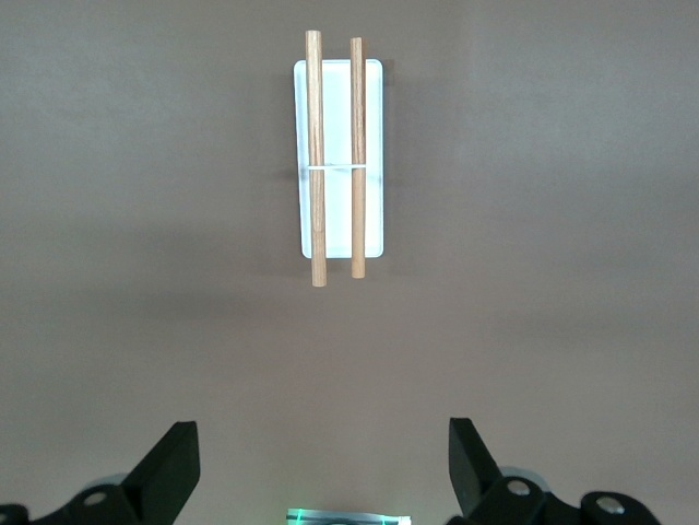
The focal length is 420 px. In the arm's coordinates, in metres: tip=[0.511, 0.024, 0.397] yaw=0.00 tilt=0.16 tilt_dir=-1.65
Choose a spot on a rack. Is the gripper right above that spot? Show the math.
Rack: pixel (339, 109)
Where the gripper would land: (348, 242)
Offset right in the picture ≈ -0.007 m
Offset up in the picture ≈ 0.156 m
Picture right, in the arm's axes = (cos(yaw), sin(yaw)) = (cos(0.00), sin(0.00)) = (1.000, 0.000)
Picture up, in the arm's axes = (-sin(yaw), cos(yaw)) = (0.000, 1.000)
Move = offset right × picture right + offset up × picture up = -0.007 × (1.000, 0.000) + 0.156 × (0.000, 1.000) = (-0.007, 0.156) m
Target = tip + move = (0.511, 0.024) + (-0.007, 0.156) = (0.504, 0.180) m
Length of the move = √((-0.007)² + 0.156²) = 0.156 m
Lined up (within 0.02 m)? 0.156 ≥ 0.02, so no
